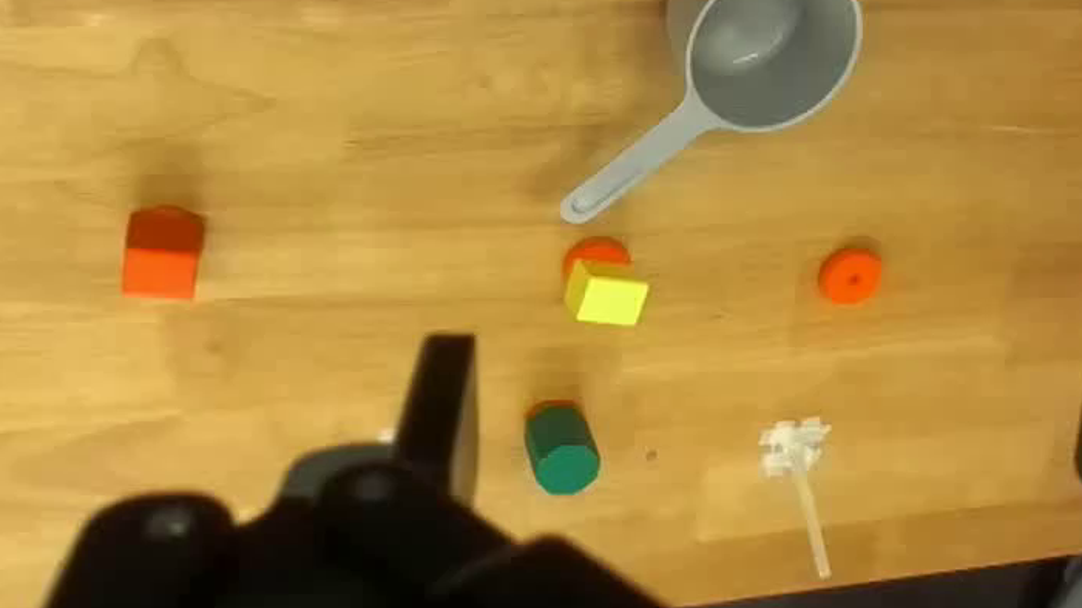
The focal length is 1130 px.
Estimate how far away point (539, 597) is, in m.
0.091
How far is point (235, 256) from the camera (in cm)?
58.7
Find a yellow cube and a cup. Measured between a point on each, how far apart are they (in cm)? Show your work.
Yellow cube: at (604, 287), depth ≈ 60.0 cm
Cup: at (763, 10), depth ≈ 57.4 cm
Gap across the image ≈ 16.3 cm
Depth gap = 60.0 - 57.4 = 2.6 cm
Total distance = sqrt(gap across the image^2 + depth gap^2) = sqrt(16.3^2 + 2.6^2) = 16.5 cm
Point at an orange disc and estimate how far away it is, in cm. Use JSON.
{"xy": [851, 269], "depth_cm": 66.9}
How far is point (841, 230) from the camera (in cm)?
66.6
